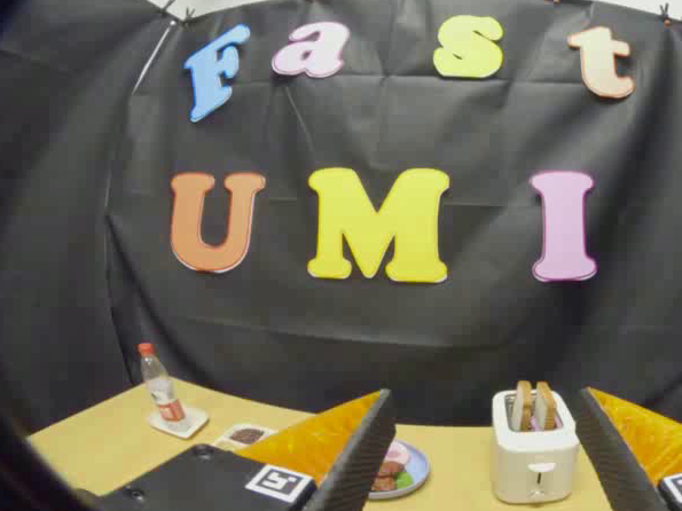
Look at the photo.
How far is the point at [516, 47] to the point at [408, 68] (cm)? 32.8 centimetres
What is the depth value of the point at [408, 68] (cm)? 91.0 centimetres
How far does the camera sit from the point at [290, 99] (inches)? 39.3 inches
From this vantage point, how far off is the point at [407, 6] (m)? 0.929 metres
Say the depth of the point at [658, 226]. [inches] 25.3 inches
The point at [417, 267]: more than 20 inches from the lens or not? Yes
